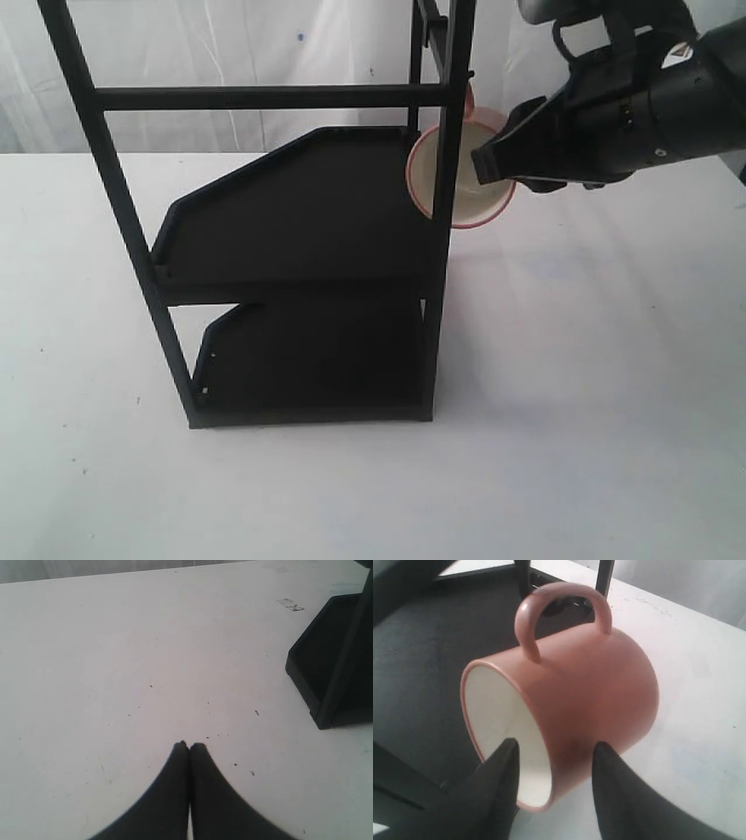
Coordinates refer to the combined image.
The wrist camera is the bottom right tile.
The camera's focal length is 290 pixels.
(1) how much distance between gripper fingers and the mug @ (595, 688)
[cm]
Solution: 4 cm
